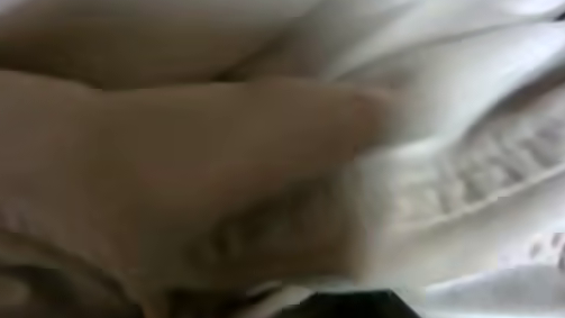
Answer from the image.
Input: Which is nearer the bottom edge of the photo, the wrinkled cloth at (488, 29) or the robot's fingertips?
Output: the robot's fingertips
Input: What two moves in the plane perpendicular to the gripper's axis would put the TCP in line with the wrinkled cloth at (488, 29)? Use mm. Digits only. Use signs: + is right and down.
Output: [58, -57]
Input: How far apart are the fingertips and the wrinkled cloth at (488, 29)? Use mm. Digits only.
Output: 89
